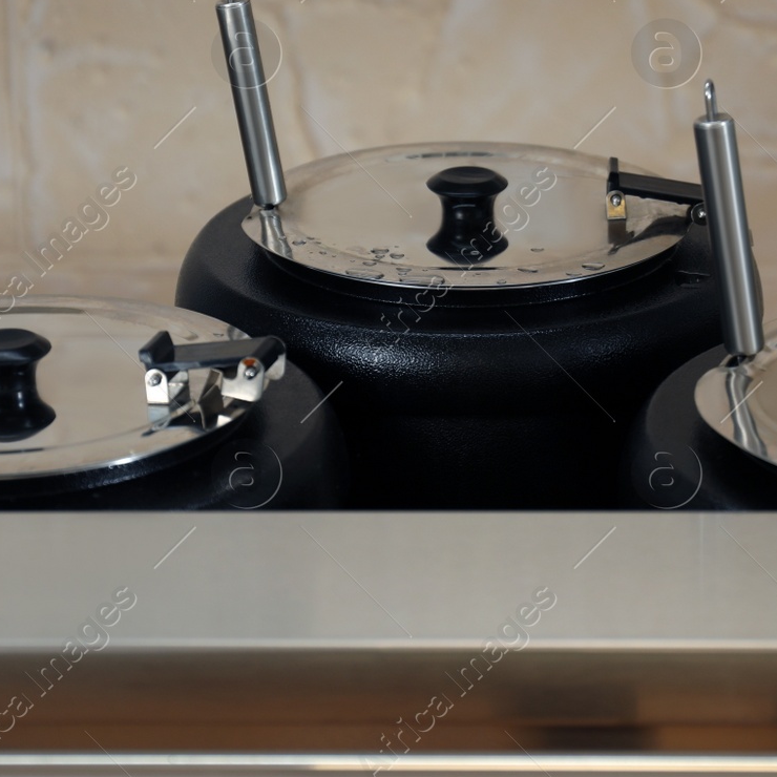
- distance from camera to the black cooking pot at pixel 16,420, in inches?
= 44.3
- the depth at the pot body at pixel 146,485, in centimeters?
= 109.6
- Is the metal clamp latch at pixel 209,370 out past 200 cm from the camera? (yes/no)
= No
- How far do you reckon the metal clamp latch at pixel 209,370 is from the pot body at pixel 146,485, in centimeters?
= 8.6
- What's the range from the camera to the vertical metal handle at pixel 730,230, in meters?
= 1.113
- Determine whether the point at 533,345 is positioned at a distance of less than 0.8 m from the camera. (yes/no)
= No
